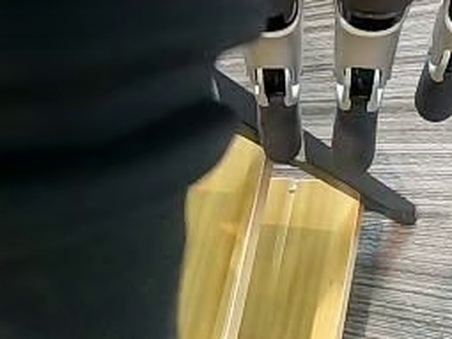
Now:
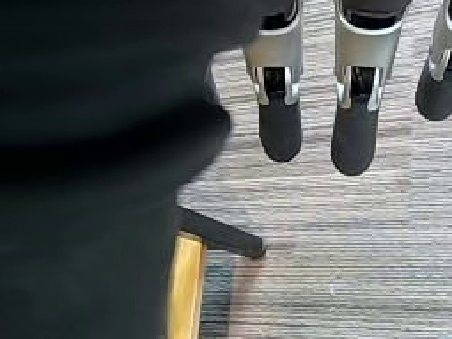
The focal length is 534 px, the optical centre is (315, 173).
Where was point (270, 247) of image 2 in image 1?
[422, 215]
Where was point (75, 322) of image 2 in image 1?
on the gripper
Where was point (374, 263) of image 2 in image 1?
out of view
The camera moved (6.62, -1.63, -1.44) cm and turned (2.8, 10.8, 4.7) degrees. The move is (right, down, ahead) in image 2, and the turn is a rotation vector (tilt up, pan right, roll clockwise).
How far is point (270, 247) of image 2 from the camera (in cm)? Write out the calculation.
Match in image 1: (422, 215)
Lens distortion: small
Without the rotation = (422, 215) rotated by (-2.8, -10.8, -4.7) degrees = (324, 236)
Shift in x = 324 - 270 = 54 px
Pixels from centre = 324 - 315 = 9 px
Depth = (focal length * move right - pixels from centre * move ahead) / shift = (534 * 6.62 - 9 * (-1.44)) / 54 = (3535.08 - (-12.96)) / 54 = 3548.04 / 54 = 65.7 cm
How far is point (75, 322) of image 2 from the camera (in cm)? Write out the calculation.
Match in image 1: it moves with the camera, so can't triangulate
Estimated depth ≈ 5.5 cm
